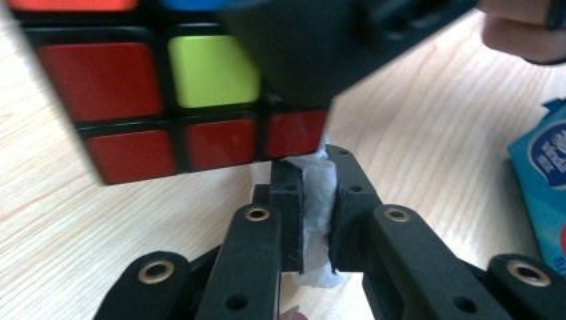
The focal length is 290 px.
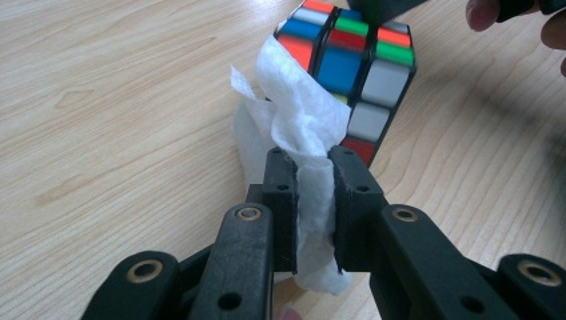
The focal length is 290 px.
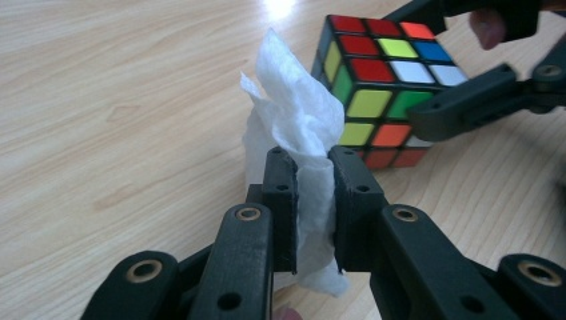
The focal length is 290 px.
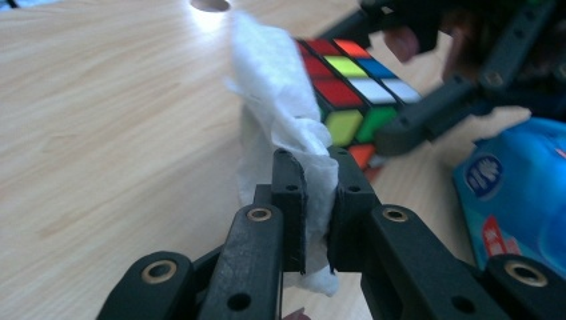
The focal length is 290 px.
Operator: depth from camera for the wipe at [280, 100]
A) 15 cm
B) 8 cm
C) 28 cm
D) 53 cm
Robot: B)
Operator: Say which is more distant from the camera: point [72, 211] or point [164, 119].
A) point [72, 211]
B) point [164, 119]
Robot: B)
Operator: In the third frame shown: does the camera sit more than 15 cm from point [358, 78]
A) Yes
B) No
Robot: B)
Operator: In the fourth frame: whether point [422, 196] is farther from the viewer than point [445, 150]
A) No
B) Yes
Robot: A)
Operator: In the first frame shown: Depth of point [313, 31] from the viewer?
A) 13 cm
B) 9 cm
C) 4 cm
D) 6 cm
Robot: C)
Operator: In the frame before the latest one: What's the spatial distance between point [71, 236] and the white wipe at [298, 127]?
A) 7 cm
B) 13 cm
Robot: B)
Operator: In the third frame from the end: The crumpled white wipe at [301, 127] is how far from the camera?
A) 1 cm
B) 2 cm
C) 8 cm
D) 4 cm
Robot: C)
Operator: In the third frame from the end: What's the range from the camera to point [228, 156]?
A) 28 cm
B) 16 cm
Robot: B)
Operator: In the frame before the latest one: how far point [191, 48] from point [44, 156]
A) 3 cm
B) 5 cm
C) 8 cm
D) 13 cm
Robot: D)
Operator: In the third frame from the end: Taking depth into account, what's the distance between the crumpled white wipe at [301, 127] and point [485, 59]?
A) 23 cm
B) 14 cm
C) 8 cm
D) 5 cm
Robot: A)
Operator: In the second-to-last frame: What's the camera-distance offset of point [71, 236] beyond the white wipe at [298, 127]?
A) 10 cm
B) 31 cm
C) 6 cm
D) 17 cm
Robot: C)
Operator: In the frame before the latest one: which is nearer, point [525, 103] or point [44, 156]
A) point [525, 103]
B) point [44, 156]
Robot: A)
